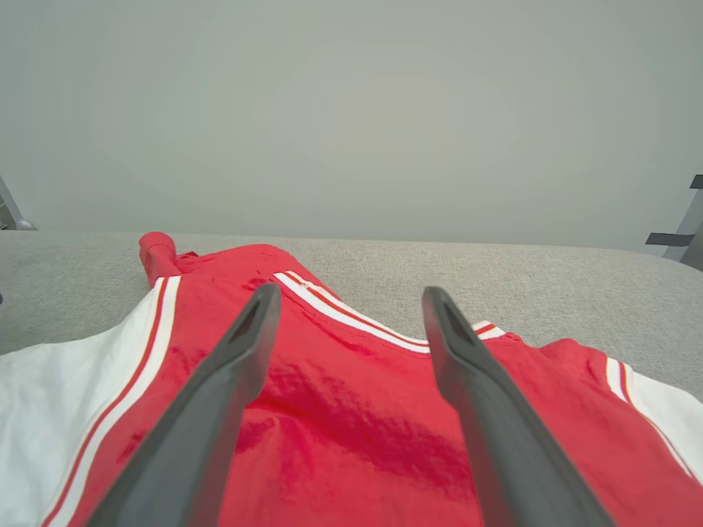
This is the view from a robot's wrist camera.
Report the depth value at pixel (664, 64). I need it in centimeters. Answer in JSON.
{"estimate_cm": 42.2}

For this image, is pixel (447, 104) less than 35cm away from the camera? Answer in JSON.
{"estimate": false}

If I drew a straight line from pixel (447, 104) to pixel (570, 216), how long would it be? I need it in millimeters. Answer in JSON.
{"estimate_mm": 249}

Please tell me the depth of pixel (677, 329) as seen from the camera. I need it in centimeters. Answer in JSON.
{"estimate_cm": 26.8}

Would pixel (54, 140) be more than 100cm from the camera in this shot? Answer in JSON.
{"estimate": false}

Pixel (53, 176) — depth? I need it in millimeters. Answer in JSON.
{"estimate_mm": 628}

